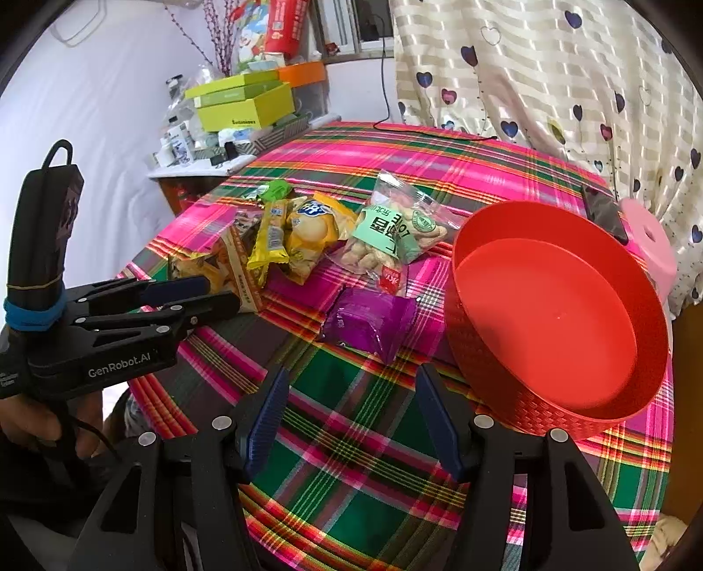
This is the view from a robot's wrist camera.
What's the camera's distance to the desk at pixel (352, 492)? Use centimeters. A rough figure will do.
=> roughly 14cm
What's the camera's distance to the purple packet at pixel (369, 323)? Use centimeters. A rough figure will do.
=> roughly 18cm
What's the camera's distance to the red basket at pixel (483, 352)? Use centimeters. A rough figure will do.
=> roughly 14cm
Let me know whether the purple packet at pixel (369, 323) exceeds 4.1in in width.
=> no
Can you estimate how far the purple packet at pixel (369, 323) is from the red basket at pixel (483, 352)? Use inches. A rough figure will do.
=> roughly 3in
